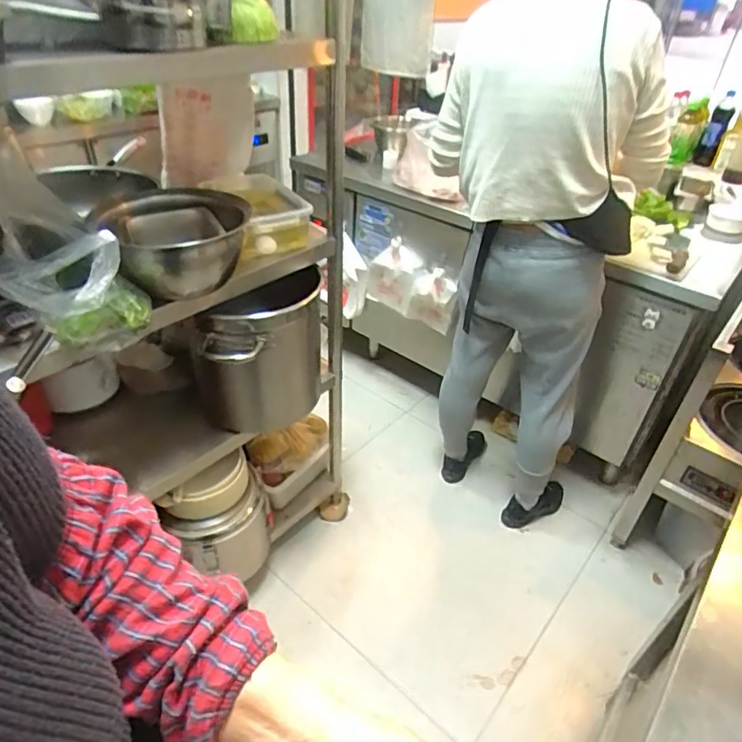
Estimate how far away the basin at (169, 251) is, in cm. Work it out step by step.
Opposite edges: (87, 219), (250, 219)
Physical size ~ 28.9 cm
Size in the image = 250 - 87 = 163 px
Focal length ~ 530 px
Distance from the camera = focal length * physical size / size in the image = 530 * 28.9 / 163 = 94.0 cm
